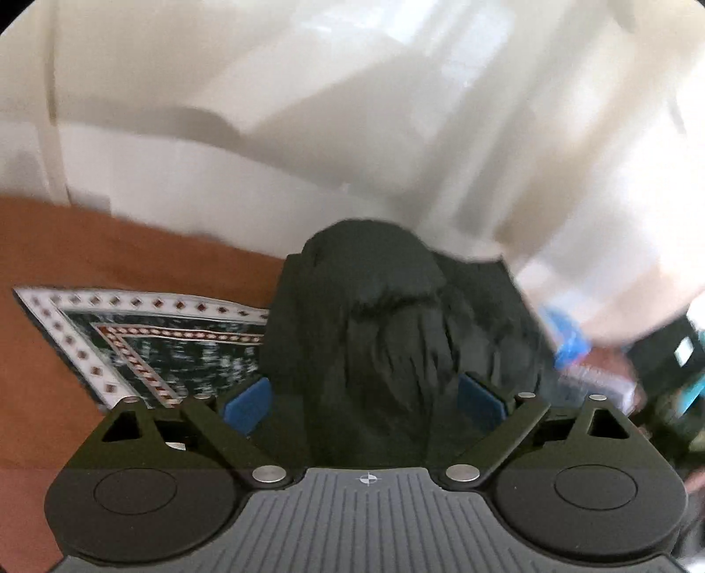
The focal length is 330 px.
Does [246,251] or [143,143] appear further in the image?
[246,251]

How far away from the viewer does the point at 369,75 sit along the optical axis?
0.802 feet

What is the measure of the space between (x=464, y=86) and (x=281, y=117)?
17.6 cm

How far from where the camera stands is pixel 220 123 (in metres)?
0.261

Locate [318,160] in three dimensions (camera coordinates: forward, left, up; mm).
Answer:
(307, 41, 138)

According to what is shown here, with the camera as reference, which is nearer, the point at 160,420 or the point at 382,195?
the point at 160,420

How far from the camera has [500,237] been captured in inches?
16.10

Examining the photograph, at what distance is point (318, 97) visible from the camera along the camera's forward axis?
0.257 meters

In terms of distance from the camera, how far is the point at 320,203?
0.345 metres

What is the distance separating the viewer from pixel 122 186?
11.16 inches

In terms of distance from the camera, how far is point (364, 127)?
284 mm

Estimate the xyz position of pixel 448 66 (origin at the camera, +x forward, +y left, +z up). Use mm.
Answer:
(238, -81, 213)

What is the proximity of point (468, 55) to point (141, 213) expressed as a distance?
388mm

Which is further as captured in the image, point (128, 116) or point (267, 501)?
point (128, 116)

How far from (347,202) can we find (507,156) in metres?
0.188

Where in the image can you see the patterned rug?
[168, 348]

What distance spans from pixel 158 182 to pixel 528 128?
0.404m

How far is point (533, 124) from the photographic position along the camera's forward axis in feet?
0.919

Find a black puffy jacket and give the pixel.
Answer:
(397, 335)
